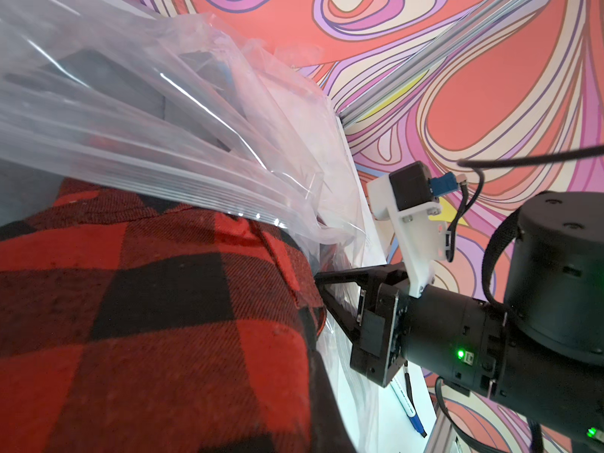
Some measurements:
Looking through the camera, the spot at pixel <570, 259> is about 117 millimeters away.
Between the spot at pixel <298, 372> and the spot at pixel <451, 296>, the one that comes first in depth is the spot at pixel <298, 372>.
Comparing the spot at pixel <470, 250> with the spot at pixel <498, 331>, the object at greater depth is the spot at pixel <470, 250>.
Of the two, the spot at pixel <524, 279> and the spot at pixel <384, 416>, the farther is the spot at pixel <384, 416>.
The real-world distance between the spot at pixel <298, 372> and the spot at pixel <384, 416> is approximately 457 millimeters.
